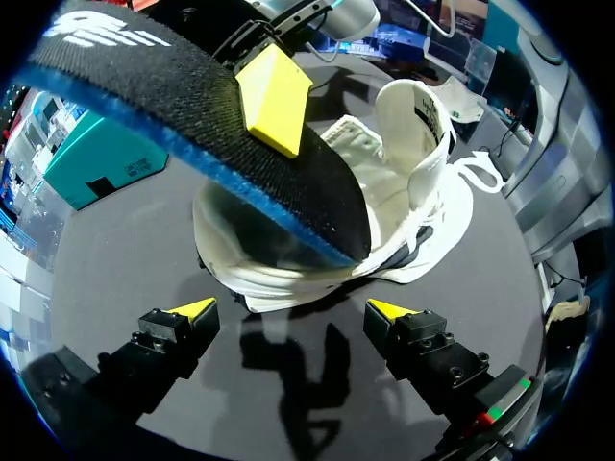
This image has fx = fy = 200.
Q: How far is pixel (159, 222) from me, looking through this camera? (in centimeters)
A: I'd say 22.7 centimeters.
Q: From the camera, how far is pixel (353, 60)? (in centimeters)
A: Its depth is about 56.5 centimeters.
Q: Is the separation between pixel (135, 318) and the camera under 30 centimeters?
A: Yes
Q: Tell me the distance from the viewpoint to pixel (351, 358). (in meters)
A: Maybe 0.157 meters.
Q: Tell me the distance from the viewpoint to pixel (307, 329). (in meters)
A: It's about 0.172 meters away.
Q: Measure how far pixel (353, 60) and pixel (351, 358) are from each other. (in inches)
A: Roughly 35.2 inches.
